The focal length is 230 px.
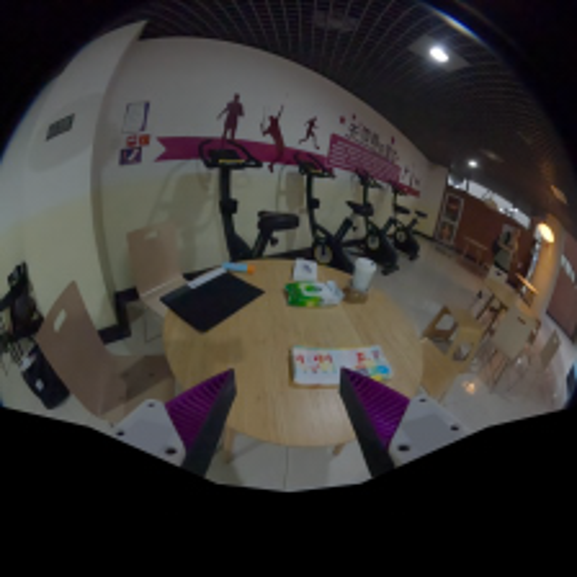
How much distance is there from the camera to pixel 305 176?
2675 mm

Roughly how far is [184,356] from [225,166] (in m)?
1.50

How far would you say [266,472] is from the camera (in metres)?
0.86

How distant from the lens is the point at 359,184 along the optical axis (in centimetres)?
350.4

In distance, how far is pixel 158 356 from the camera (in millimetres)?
900

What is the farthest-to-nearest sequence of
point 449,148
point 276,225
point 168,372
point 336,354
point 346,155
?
point 449,148 → point 346,155 → point 276,225 → point 168,372 → point 336,354

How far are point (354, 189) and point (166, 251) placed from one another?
10.481 ft

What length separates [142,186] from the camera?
4.889ft

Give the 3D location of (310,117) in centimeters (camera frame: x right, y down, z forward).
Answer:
(26.6, -210.3, 218.0)

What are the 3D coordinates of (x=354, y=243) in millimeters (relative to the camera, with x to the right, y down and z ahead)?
(1227, -831, 4065)

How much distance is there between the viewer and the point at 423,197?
20.169ft

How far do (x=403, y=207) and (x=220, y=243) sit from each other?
264.6 centimetres

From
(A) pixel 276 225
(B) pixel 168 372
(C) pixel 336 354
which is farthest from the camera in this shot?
(A) pixel 276 225

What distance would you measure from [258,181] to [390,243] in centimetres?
217.8

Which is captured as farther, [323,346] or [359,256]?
[359,256]

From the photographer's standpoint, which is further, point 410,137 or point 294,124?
point 410,137

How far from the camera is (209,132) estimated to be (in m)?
1.62

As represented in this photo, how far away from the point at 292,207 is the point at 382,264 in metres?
1.76

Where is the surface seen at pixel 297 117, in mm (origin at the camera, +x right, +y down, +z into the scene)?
(102, -2001, 2083)

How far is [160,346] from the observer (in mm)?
1481

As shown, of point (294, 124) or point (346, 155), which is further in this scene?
point (346, 155)

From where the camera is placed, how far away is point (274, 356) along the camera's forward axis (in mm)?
590

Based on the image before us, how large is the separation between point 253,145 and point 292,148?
1.789ft
